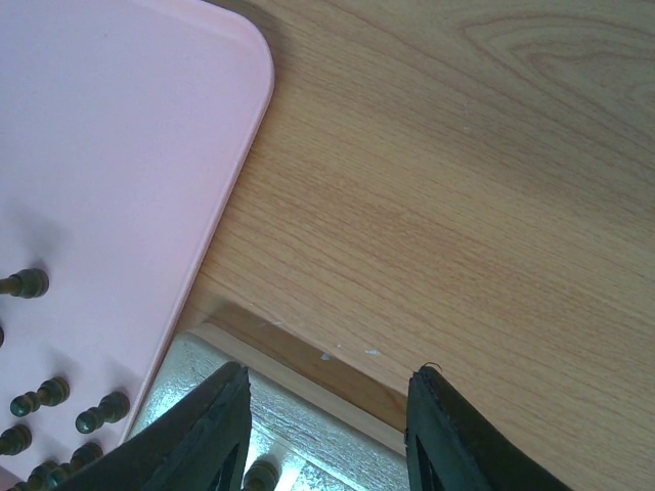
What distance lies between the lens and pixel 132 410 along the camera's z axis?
222 millimetres

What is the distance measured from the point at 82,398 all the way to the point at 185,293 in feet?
0.316

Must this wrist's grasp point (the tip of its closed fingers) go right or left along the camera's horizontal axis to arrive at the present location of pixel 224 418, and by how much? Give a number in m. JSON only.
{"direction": "left", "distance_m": 0.020}

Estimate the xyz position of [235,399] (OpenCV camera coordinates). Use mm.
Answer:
(-19, 31, 81)

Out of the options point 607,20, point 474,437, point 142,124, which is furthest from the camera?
point 142,124

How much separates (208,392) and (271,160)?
157mm

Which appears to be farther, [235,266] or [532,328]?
[235,266]

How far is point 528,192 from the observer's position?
7.40 inches

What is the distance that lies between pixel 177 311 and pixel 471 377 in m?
0.153

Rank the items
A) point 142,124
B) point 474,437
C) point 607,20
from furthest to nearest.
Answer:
point 142,124 > point 607,20 > point 474,437

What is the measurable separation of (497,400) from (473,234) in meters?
0.081

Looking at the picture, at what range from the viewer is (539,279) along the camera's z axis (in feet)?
0.616

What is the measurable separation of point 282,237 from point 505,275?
11.2 cm

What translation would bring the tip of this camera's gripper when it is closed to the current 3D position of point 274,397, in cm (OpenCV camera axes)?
(-2.6, 3.8, 9.2)

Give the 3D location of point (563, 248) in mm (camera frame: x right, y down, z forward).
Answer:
(110, 1, 186)

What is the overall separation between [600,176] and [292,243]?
0.150m

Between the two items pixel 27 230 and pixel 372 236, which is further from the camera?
pixel 27 230

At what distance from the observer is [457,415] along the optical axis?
6.6 cm

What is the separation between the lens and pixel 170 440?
57mm

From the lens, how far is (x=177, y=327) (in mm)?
223

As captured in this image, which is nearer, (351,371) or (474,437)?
(474,437)

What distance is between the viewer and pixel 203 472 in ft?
0.214

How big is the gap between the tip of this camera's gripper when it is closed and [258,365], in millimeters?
111

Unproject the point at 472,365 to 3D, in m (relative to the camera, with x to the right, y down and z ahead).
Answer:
(0.070, 0.059, 0.194)

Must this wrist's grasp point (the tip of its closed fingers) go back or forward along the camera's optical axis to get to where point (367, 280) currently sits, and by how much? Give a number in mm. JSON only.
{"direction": "forward", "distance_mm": 108}

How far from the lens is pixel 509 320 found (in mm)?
191

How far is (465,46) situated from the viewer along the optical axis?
193mm
